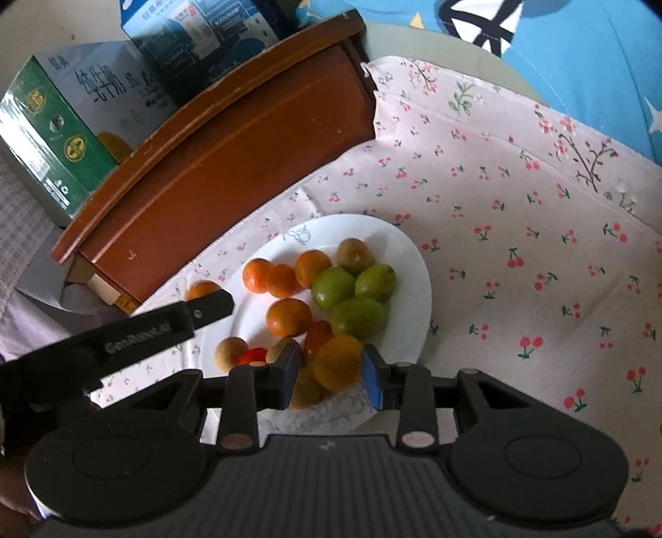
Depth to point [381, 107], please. Estimated at 31 centimetres.
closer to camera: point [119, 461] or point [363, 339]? Pretty sure it's point [119, 461].
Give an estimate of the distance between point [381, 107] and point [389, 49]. Around 8 centimetres.
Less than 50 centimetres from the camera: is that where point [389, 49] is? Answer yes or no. Yes
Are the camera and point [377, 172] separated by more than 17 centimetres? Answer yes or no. Yes
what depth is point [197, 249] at Approximately 38 centimetres.
